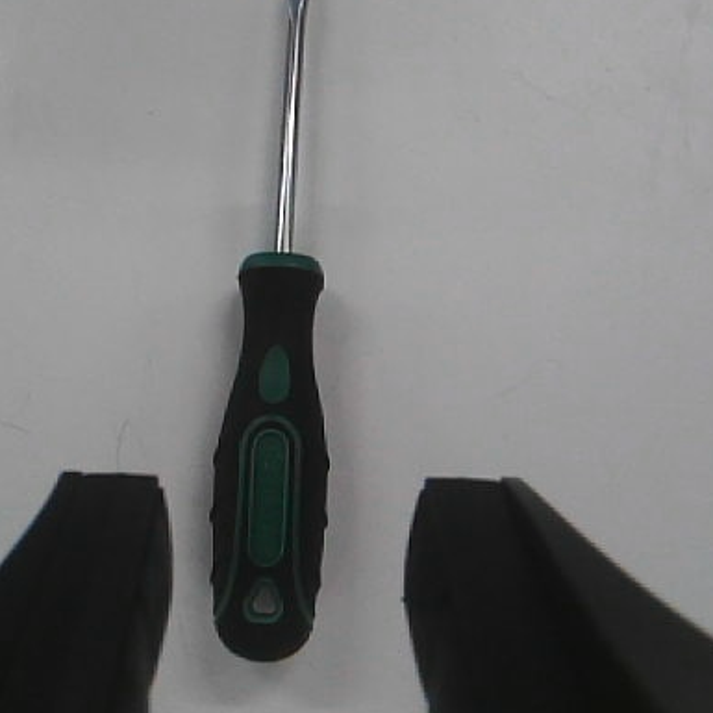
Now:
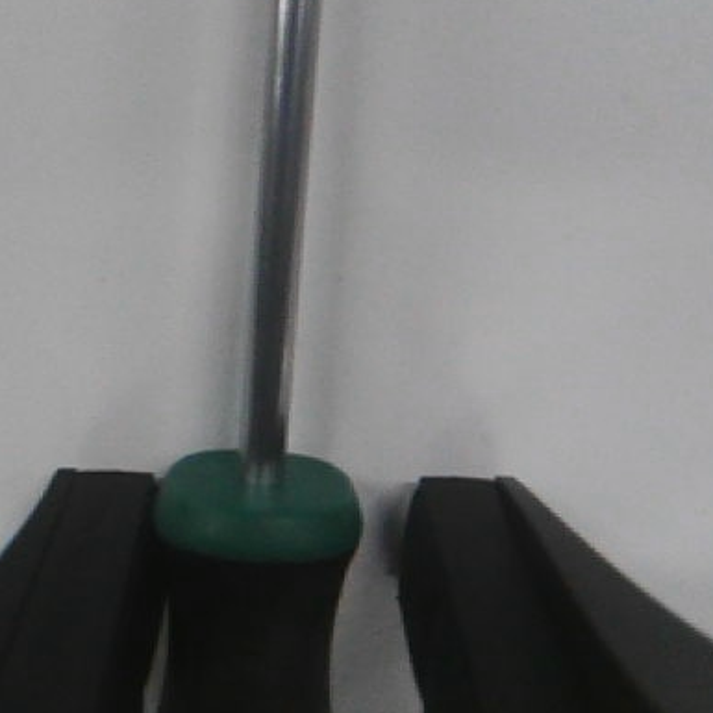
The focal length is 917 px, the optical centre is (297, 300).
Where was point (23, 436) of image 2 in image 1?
[185, 276]
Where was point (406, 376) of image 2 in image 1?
[347, 247]
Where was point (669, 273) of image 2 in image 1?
[453, 201]
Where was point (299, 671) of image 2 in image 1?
[301, 313]
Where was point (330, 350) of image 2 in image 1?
[314, 237]
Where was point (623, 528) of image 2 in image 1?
[449, 310]
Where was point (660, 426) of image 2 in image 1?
[459, 264]
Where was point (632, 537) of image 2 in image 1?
[453, 314]
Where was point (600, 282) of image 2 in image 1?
[425, 205]
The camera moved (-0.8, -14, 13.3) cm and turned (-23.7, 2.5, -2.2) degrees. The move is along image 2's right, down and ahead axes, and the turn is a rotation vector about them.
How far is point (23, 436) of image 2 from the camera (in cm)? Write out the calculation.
Same point in image 1: (185, 276)
Lens distortion: small
Without the rotation = (185, 276) rotated by (23.7, -2.5, 2.2) degrees = (138, -139)
Disparity in y = -139 − 436 = -575 px
Pixels from centre = -139 − 300 = -439 px
Depth = (focal length × move down − pixels from centre × move ahead) ÷ disparity = (917 × (-14) − (-439) × 13.3) ÷ (-575) = (-12838 − (-5838.7)) ÷ (-575) = -6999.3 ÷ (-575) = 12.2 cm
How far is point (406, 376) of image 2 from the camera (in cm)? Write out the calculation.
Same point in image 1: (347, 247)
Lens distortion: small
Without the rotation = (347, 247) rotated by (23.7, -2.5, 2.2) degrees = (320, -165)
Disparity in y = -165 − 376 = -541 px
Pixels from centre = -165 − 300 = -465 px
Depth = (focal length × move down − pixels from centre × move ahead) ÷ disparity = (917 × (-14) − (-465) × 13.3) ÷ (-541) = (-12838 − (-6184.5)) ÷ (-541) = -6653.5 ÷ (-541) = 12.3 cm
